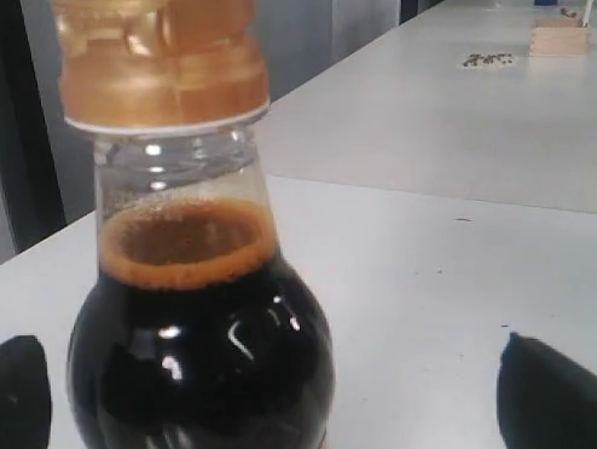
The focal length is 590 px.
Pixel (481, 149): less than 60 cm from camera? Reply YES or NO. NO
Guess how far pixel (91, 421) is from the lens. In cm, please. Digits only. 13.0
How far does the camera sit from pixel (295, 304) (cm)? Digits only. 14.1
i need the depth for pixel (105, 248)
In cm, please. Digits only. 12.7
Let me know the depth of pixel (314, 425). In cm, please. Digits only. 14.3
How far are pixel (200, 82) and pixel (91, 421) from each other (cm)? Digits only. 7.8
